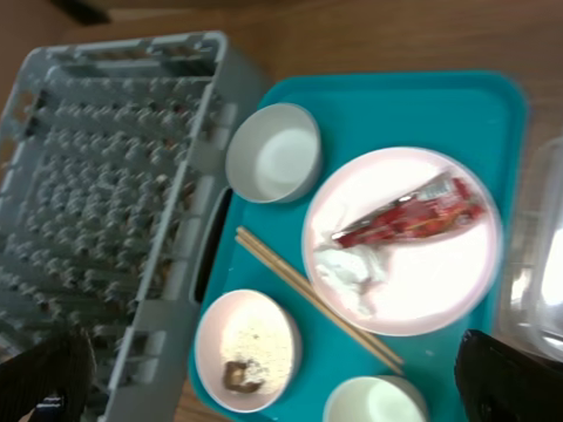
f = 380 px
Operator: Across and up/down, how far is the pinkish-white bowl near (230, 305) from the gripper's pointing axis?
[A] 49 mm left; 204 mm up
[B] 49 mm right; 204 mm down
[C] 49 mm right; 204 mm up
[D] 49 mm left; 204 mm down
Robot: [D]
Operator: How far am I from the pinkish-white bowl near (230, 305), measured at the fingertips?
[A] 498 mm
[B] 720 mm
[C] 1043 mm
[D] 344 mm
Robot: [D]
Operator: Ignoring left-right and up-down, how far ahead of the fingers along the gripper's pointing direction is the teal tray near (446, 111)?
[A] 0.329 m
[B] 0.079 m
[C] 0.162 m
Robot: [A]
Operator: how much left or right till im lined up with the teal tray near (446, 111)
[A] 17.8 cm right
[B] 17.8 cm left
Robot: [A]
